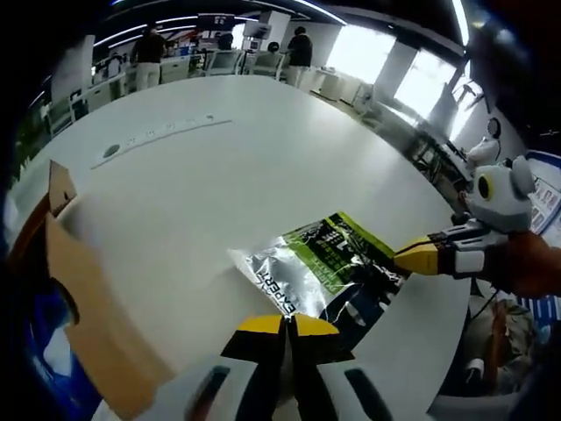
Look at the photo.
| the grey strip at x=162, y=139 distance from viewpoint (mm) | 234 |
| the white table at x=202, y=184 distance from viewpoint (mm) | 199 |
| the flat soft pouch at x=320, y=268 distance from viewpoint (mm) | 161 |
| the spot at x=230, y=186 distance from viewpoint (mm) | 207 |
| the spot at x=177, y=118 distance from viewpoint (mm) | 282 |
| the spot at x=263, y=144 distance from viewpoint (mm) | 279 |
